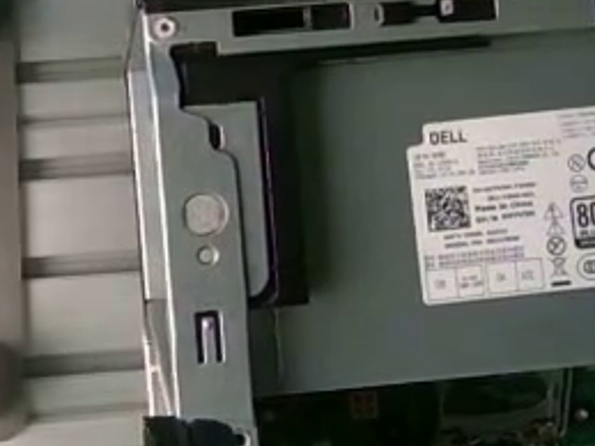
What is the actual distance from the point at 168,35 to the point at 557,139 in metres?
0.097

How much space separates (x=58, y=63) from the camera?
1.167 ft

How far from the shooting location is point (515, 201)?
9.01 inches

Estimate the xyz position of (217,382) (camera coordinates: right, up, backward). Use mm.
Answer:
(-18, -34, -203)

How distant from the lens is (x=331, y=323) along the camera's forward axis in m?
0.222

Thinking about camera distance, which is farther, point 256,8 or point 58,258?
point 58,258

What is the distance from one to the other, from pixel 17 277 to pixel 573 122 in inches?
8.70

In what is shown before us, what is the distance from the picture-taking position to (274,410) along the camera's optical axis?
362 mm

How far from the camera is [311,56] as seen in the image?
0.690ft

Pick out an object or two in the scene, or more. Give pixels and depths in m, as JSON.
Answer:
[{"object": "power supply box", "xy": [499, 316], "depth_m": 0.230}]

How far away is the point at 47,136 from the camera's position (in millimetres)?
357

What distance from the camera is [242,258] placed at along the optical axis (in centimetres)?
20.2

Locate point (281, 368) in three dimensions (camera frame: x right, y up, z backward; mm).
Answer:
(-5, -34, -221)

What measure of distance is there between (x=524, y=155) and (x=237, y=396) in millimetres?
89

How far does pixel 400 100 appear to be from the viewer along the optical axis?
0.221 meters

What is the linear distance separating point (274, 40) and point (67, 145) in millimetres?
178

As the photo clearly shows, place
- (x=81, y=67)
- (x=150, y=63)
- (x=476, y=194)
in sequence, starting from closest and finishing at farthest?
1. (x=150, y=63)
2. (x=476, y=194)
3. (x=81, y=67)

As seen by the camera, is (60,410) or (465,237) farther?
(60,410)
